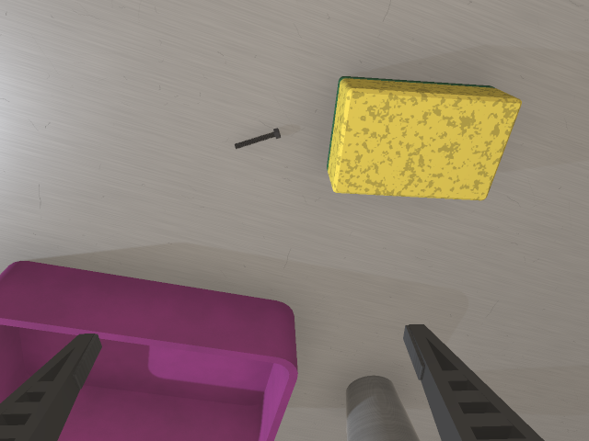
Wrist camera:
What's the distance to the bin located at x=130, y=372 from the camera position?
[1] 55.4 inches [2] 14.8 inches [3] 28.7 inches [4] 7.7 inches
2
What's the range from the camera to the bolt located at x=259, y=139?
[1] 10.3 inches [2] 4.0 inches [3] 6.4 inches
1
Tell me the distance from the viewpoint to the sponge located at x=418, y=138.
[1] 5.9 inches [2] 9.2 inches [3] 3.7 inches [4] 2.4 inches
2
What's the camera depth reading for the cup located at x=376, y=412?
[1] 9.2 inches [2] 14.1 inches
2
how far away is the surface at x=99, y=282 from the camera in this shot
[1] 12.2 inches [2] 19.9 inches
1
